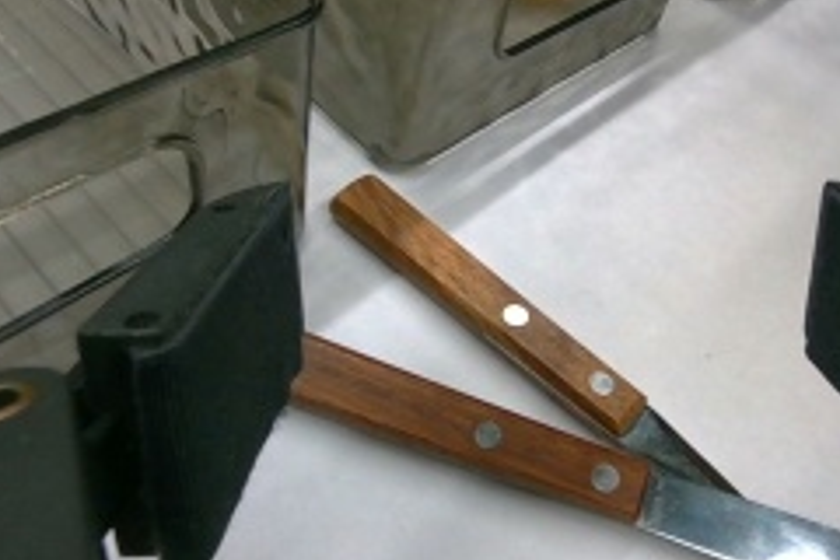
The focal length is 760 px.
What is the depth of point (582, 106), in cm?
27.1
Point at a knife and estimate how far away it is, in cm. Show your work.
Pixel: (351, 390)
Endpoints: (625, 519), (647, 460)
Size in pixels = √((647 − 625)² + (519 − 460)²) = 63 px
Actual size ≈ 1.3 cm
Depth = focal length × actual size ÷ size in pixels = 760 × 1.3 ÷ 63 = 15.7 cm
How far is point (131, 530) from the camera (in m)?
0.07
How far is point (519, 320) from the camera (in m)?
0.19
